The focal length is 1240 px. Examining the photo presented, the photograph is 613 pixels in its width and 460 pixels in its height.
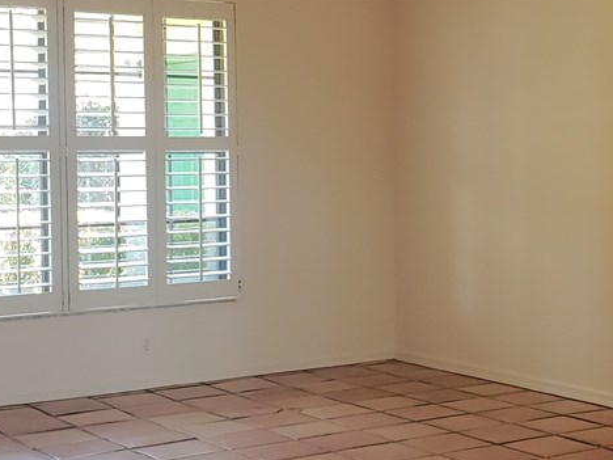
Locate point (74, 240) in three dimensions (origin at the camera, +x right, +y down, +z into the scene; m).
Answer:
(-1.26, 0.06, 7.11)

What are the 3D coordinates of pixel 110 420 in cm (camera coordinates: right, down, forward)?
(-97, 96, 654)

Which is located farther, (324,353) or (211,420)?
(324,353)

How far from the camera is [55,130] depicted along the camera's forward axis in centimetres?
700

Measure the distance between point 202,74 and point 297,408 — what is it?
6.82 ft

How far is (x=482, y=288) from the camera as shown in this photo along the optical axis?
730 cm

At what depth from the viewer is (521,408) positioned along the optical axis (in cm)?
644

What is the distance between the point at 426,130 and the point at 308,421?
2297 millimetres

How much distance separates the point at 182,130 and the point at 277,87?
68 centimetres

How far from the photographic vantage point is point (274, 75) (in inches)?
302

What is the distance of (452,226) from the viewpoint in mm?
7577

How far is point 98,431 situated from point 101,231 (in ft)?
4.43

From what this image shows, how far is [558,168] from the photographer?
6.66 metres

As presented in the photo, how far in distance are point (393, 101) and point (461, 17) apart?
915 millimetres

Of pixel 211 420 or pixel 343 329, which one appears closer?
pixel 211 420

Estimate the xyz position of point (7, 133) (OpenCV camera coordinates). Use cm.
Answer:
(-155, -51, 686)

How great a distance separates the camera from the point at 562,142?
6.62 meters

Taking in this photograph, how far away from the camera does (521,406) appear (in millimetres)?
6474

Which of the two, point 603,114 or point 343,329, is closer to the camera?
point 603,114

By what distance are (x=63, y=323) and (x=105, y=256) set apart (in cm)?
43

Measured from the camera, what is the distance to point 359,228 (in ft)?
26.4
